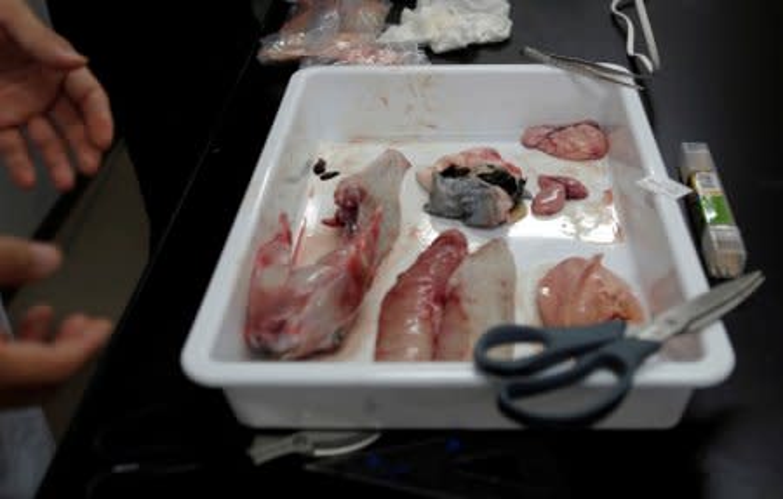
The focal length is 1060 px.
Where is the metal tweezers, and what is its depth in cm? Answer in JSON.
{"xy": [587, 68], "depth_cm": 99.1}
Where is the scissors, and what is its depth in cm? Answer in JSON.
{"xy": [595, 355], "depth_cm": 68.5}
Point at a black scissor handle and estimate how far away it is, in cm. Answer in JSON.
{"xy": [580, 371], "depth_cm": 67.7}
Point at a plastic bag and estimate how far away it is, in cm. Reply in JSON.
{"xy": [368, 54], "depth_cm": 109.0}
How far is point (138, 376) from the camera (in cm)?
80.1
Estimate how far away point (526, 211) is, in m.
0.933
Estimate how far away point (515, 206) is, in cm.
93.1
